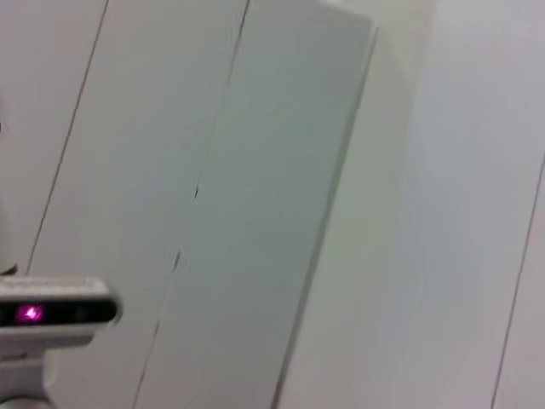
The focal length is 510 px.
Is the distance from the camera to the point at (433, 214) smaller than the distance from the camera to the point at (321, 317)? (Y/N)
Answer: Y
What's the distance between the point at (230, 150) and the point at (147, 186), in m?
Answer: Approximately 0.25 meters.
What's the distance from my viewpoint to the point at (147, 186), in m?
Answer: About 1.43 meters.
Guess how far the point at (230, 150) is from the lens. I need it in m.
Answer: Looks like 1.46 meters.
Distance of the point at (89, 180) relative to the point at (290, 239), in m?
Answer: Roughly 0.58 meters in a straight line.
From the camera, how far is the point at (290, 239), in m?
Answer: The point at (290, 239) sits about 1.49 meters away.
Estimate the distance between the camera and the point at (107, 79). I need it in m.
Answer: The point at (107, 79) sits about 1.41 meters away.
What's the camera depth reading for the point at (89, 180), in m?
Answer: The depth is 1.41 meters.
